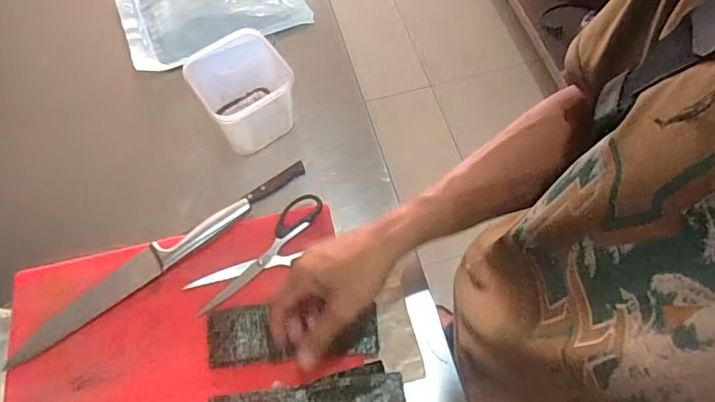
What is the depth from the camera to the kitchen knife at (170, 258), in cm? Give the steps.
Edges: (5, 364), (299, 161)
Actual size across the view ~ 44.2 cm
Apparent size = sqrt((299 - 5)**2 + (364 - 161)**2) = 357 px
Focal length ~ 500 px
Depth = focal length * actual size / apparent size = 500 * 44.2 / 357 = 61.9 cm
